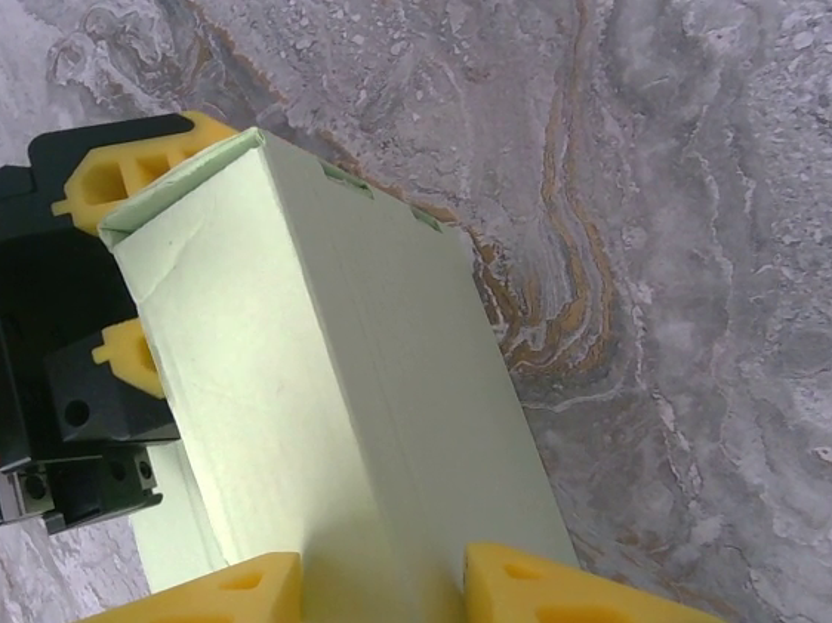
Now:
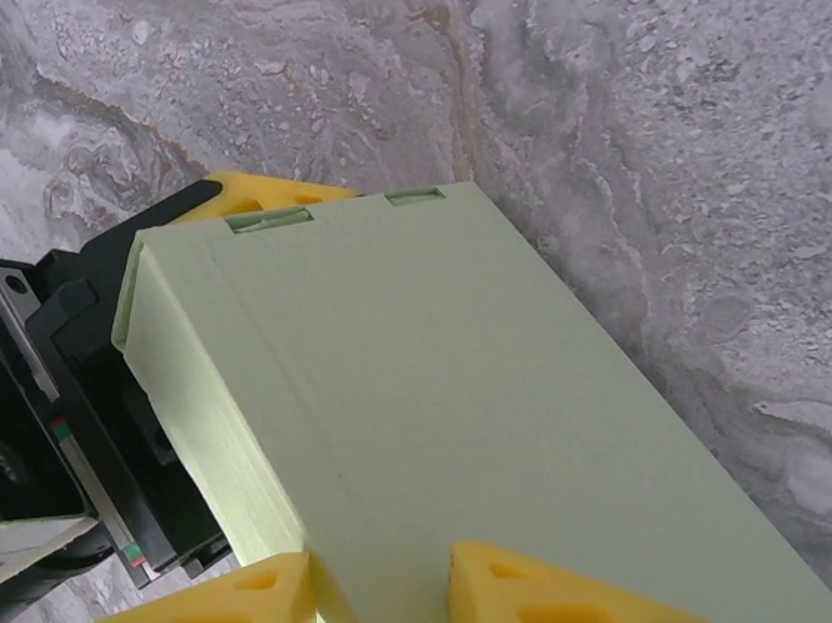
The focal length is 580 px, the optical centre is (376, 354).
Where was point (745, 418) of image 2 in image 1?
[802, 459]
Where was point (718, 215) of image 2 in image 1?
[831, 245]
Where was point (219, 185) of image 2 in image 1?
moved
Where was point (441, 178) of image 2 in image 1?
[530, 138]
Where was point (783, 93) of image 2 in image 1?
out of view
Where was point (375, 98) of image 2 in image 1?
[473, 32]
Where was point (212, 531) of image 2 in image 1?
moved
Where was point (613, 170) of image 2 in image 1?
[727, 172]
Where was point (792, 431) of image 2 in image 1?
out of view
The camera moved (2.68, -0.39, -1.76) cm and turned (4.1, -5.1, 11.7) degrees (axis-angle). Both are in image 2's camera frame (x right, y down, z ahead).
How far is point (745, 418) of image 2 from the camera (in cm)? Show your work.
Match in image 1: (802, 459)
Lens distortion: small
With the camera's turn undone = (802, 459) rotated by (-4.1, 5.1, -11.7) degrees = (911, 409)
Disparity in x = 911 − 745 = 166 px
Pixels from centre = 911 − 376 = 535 px
Depth = (focal length × move right − pixels from centre × move ahead) / disparity = (580 × 2.68 − 535 × (-1.76)) / 166 = (1554.4 − (-941.6)) / 166 = 2496 / 166 = 15.0 cm
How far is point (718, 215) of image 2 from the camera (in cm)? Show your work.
Match in image 1: (831, 245)
Lens distortion: small
With the camera's turn undone = (831, 245) rotated by (-4.1, 5.1, -11.7) degrees = (881, 180)
Disparity in x = 881 − 718 = 163 px
Pixels from centre = 881 − 376 = 505 px
Depth = (focal length × move right − pixels from centre × move ahead) / disparity = (580 × 2.68 − 505 × (-1.76)) / 163 = (1554.4 − (-888.8)) / 163 = 2443.2 / 163 = 15.0 cm
